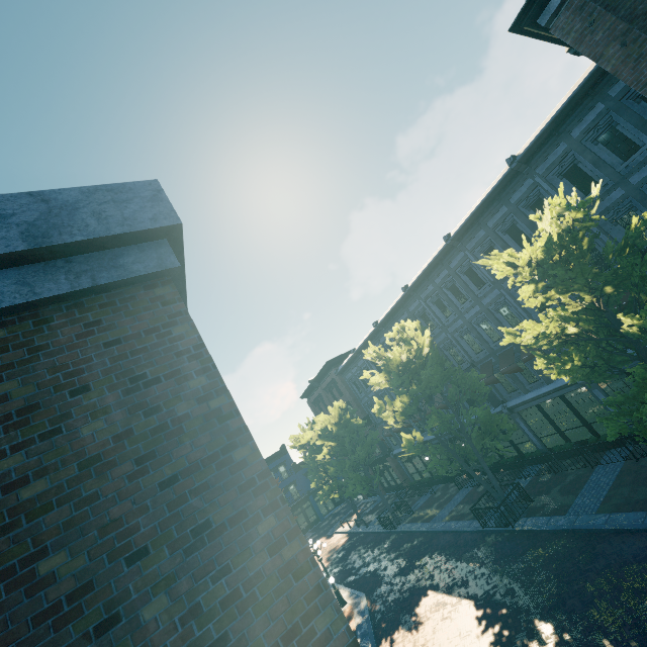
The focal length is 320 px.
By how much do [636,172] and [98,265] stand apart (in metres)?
17.9

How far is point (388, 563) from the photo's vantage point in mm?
19922

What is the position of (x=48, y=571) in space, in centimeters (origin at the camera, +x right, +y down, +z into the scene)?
(-152, 137, 179)

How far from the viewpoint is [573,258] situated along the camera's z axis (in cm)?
880

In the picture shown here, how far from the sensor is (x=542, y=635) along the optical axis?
9.39m

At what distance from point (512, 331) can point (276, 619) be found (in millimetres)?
11932

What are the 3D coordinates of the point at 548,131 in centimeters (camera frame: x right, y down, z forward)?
(968, -824, 1392)

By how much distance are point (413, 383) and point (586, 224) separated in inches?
496

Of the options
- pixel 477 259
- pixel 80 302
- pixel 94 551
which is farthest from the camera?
pixel 477 259

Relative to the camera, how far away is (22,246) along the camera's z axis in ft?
8.02

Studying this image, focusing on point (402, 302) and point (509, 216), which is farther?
point (402, 302)

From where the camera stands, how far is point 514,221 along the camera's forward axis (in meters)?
16.7

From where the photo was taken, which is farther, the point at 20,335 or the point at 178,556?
the point at 20,335

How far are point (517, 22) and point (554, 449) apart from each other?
65.6 ft

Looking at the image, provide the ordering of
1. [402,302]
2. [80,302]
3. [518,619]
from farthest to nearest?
[402,302]
[518,619]
[80,302]

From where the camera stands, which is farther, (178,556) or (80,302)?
(80,302)

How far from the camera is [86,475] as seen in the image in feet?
6.75

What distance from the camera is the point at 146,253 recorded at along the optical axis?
9.60 feet

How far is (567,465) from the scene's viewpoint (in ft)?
56.3

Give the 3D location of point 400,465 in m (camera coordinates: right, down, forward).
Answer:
(7.69, 14.13, 32.19)

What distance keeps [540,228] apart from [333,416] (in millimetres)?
20618

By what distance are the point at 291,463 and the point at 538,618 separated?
4025 centimetres

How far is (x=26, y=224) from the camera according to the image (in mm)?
2545
